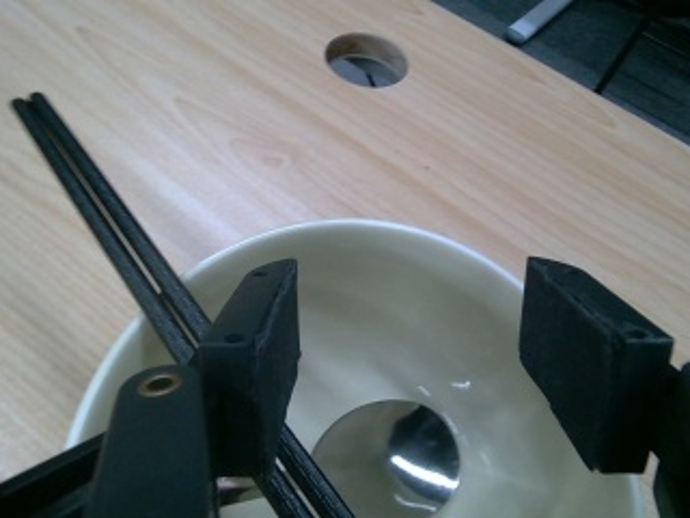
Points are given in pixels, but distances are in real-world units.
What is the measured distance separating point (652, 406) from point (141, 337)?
3.51 inches

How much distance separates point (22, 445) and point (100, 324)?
0.04 meters

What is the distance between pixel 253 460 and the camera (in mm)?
70

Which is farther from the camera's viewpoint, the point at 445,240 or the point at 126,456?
the point at 445,240

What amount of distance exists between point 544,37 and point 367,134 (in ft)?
5.08

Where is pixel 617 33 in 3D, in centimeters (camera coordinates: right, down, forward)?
(95.1, -78.6, 157.0)

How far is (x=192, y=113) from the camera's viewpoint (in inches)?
9.37

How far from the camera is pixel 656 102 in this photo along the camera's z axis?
139.6 cm

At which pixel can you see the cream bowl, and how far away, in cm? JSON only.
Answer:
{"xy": [389, 292], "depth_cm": 14.3}

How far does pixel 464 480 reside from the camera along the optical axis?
144mm

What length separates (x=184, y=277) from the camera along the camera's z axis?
97 mm

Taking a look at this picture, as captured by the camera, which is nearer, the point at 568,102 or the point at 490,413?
the point at 490,413

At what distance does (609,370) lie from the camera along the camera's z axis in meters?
0.07

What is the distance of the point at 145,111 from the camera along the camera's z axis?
0.771 ft

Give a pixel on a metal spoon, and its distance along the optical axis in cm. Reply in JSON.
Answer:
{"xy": [421, 454], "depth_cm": 13.9}

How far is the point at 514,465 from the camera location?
13.5 cm

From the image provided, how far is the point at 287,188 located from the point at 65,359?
0.366ft

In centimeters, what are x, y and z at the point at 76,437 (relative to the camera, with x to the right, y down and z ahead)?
(-4.7, 3.1, 8.4)

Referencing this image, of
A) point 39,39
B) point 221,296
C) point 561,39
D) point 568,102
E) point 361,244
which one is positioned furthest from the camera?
point 561,39
